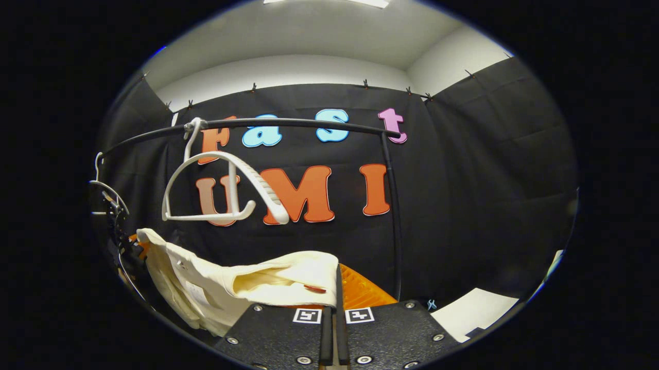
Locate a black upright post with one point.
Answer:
[395,216]

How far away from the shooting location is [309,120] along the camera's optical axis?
0.298m

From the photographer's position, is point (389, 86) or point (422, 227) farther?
point (389, 86)

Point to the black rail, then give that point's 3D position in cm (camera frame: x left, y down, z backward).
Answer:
(289, 123), at (7.8, -14.0, -28.2)

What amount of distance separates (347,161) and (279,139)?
0.410 metres

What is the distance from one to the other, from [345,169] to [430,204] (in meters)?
0.595

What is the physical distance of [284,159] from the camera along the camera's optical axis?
854 mm

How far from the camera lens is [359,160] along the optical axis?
2.955 ft

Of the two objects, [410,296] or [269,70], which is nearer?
[410,296]

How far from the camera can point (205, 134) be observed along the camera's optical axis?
790mm

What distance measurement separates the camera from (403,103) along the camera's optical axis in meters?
0.990

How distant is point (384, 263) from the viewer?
87.8cm

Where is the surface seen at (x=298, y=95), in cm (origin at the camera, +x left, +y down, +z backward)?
(21.1, -69.9, -90.6)

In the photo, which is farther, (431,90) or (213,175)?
(431,90)

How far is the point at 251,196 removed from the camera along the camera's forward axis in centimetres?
81.9

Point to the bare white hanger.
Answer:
(221, 185)

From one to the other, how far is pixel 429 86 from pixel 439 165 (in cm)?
140.4

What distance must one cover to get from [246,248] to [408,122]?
4.499 ft

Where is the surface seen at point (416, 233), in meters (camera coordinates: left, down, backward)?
(-0.525, 0.310, -0.880)

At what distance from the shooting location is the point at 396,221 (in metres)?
0.330
